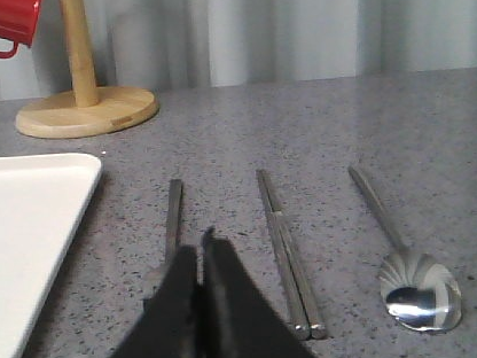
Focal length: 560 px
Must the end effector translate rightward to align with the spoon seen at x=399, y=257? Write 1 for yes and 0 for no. 1
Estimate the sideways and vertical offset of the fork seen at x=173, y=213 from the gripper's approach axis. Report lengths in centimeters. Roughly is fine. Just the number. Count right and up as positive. -2, -11
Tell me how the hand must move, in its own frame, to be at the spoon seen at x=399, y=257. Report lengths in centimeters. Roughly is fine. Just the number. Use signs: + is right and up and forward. 11, -10, 17
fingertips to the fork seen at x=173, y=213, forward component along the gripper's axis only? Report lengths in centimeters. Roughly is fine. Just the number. 24
